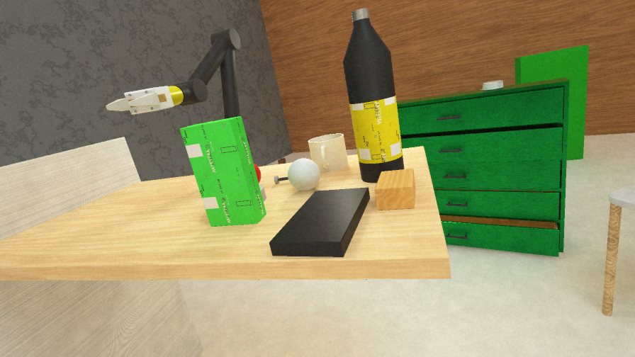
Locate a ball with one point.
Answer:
(303,174)

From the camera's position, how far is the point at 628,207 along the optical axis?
0.95 metres

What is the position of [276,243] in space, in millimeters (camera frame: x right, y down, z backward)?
(-52, 83, -402)

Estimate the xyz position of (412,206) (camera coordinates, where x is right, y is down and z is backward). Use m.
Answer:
(0.141, 0.042, -0.465)

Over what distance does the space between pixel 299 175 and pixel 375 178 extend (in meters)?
0.15

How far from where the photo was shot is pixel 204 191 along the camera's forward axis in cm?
53.2

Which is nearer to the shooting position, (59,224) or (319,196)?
(319,196)

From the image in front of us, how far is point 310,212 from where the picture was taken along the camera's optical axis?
18.73 inches

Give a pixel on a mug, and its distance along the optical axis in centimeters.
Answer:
[330, 152], 73.4 centimeters

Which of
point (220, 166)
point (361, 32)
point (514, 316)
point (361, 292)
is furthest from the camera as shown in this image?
point (361, 292)

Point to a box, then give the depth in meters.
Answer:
[225, 172], 0.509 meters

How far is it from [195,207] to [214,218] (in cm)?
16.4

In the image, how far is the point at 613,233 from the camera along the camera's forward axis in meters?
1.02

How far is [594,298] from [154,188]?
1630 mm

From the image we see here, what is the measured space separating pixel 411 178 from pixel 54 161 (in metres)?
0.94

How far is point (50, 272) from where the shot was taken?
0.53m

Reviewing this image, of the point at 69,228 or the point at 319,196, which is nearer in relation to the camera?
the point at 319,196

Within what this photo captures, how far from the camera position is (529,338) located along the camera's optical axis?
108.3cm

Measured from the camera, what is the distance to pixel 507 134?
4.500 feet

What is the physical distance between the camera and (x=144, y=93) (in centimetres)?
57.5
